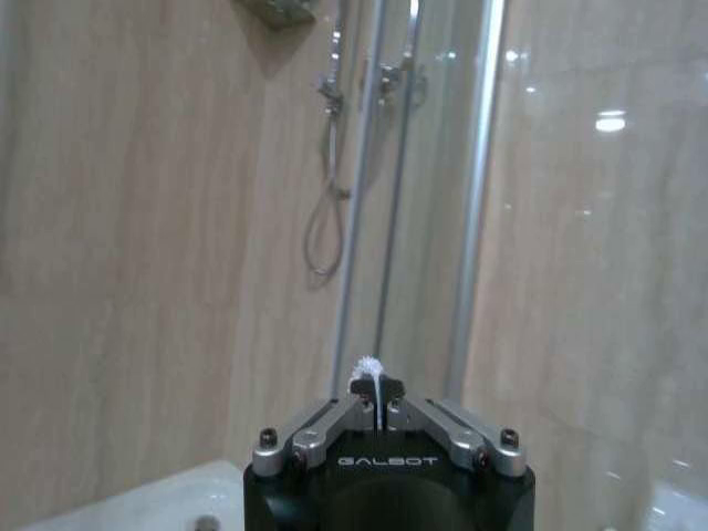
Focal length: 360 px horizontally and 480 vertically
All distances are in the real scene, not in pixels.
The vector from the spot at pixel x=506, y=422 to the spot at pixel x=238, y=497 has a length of 906 millimetres.
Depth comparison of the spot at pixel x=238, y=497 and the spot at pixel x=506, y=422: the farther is the spot at pixel x=238, y=497.
